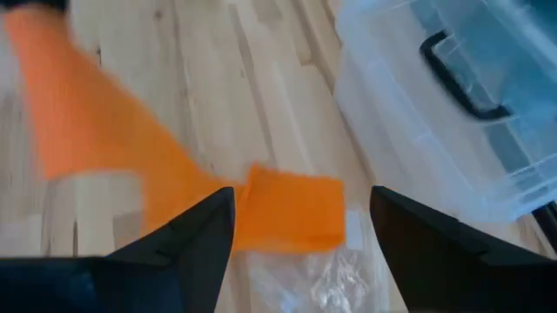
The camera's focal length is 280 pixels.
Could you work out the distance between pixel (347, 60) and pixel (161, 67), in inches? Round it.
Looks like 11 inches.
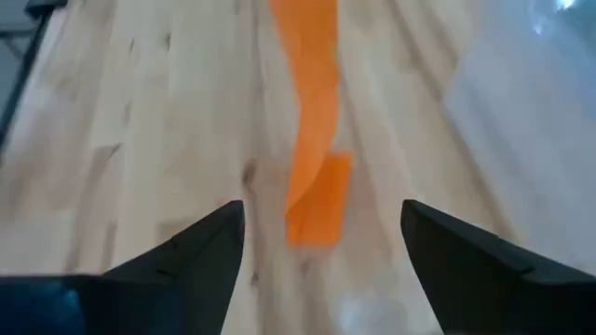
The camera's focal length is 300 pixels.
Could you work out the distance between pixel (476, 152) and pixel (529, 243), in inches? Round it.
Looks like 4 inches.
